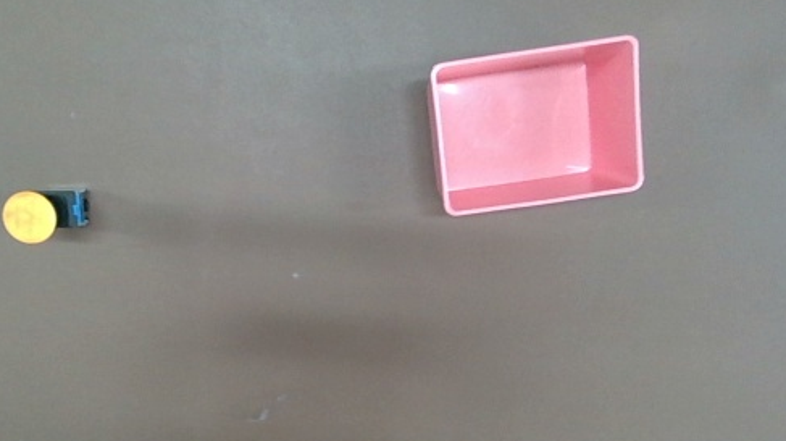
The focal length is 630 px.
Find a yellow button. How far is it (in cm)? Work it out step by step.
Location: (29, 214)
Opposite edges: (10, 198), (48, 237)
Size in the image = sqrt((48 - 10)^2 + (237 - 198)^2) = 54 px
Real size: about 4.0 cm
Depth = focal length * real size / size in the image = 630 * 4.0 / 54 = 46.7 cm
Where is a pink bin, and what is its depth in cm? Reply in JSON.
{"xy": [535, 128], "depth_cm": 51.2}
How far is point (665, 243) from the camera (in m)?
0.532
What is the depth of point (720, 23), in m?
0.493
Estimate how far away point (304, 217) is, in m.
0.534
